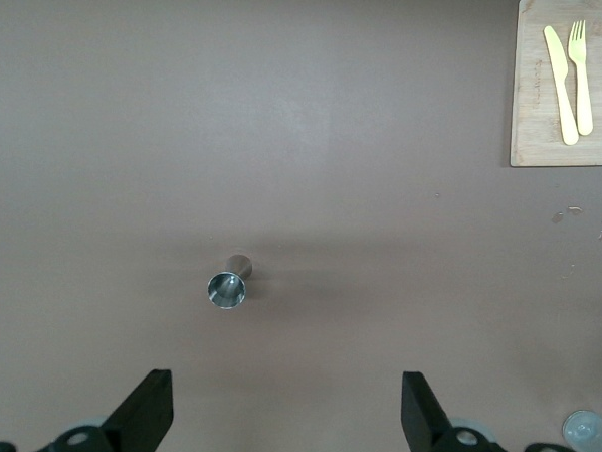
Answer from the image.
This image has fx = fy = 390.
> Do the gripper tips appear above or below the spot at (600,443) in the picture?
Above.
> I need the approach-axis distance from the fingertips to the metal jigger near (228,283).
35 cm.
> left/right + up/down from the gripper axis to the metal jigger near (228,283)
10 cm to the left / 4 cm down.
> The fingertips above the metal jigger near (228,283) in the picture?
No.
